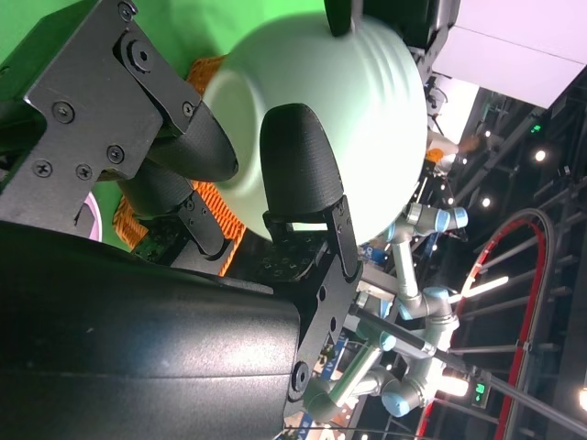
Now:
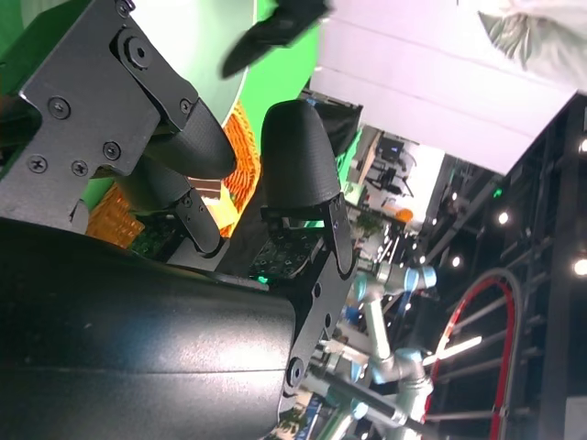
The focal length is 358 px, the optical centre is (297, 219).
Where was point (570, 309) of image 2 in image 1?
out of view
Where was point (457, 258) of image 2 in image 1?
[487, 199]
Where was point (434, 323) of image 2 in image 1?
[460, 263]
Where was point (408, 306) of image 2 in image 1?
[435, 247]
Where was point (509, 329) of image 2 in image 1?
[538, 269]
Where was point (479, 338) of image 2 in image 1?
[506, 278]
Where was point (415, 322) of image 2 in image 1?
[440, 263]
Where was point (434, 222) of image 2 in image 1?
[464, 161]
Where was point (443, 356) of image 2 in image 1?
[469, 294]
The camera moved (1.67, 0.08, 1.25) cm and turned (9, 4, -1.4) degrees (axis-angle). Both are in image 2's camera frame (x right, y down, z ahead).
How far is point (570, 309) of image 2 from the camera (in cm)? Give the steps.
Match in image 1: out of view, so can't triangulate
Depth ≈ 330.3 cm
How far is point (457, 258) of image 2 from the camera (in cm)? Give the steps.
Match in image 1: (487, 199)
Lens distortion: small
Corrected for the turn = (487, 199) rotated by (-9, -4, 1.4) degrees = (457, 259)
Parallax in y = 259 - 258 = 1 px, too small to triangulate
Depth ≈ 592.1 cm
